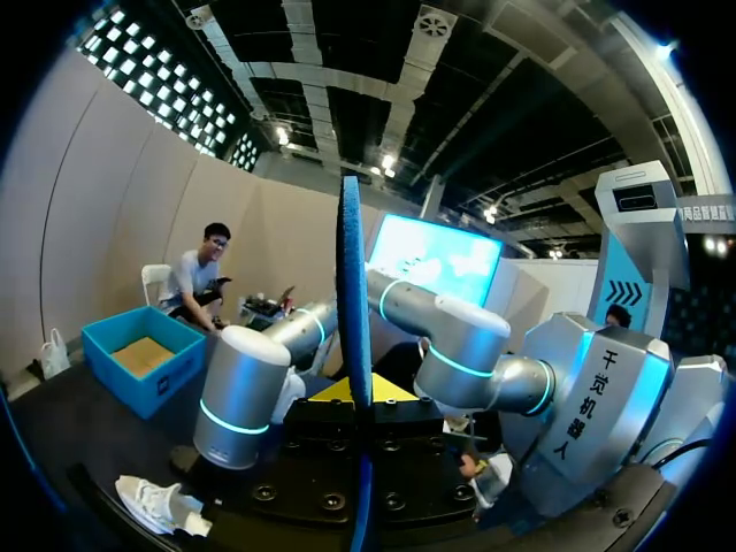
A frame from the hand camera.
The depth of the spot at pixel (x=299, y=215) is 240 centimetres.
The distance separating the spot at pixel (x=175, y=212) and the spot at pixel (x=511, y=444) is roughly 288 centimetres.
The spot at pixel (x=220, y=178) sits 208 centimetres from the camera.
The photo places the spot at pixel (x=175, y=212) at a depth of 182 centimetres.
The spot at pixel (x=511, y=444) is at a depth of 40 centimetres.
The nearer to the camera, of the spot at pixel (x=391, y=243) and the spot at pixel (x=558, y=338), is the spot at pixel (x=558, y=338).
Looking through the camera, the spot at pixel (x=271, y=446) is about 53 centimetres away.
